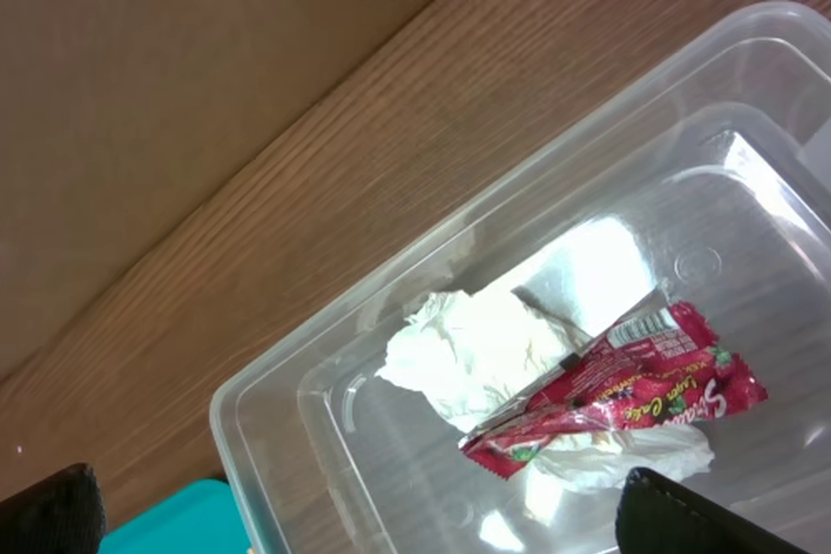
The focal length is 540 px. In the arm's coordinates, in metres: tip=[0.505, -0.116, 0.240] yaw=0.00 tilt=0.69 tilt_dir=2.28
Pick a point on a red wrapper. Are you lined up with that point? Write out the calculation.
Red wrapper: pixel (652, 376)
Where the gripper would land if it went straight down: (541, 396)
Error right in the picture ≈ 0.047 m
Error up in the picture ≈ 0.010 m
Picture right, in the arm's axes = (cos(yaw), sin(yaw)) = (cos(0.00), sin(0.00)) = (1.000, 0.000)
Picture up, in the arm's axes = (-sin(yaw), cos(yaw)) = (0.000, 1.000)
Move = error right × picture right + error up × picture up = 0.047 × (1.000, 0.000) + 0.010 × (0.000, 1.000) = (0.047, 0.010) m
Target = tip + move = (0.505, -0.116) + (0.047, 0.010) = (0.552, -0.106) m
Distance to move = √(0.047² + 0.010²) = 0.048 m
Lined up (within 0.02 m)? 0.048 ≥ 0.02, so no
